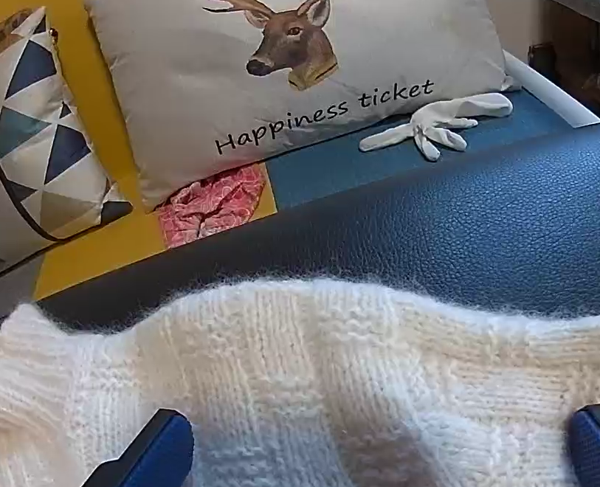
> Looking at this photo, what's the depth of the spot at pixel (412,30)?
About 501mm
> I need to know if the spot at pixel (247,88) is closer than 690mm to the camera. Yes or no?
Yes
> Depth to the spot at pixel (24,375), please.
About 141mm
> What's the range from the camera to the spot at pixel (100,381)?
About 136mm
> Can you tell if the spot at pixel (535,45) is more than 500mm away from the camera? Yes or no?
Yes
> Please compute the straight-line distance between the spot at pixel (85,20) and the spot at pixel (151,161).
About 251mm
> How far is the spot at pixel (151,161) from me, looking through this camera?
About 571mm
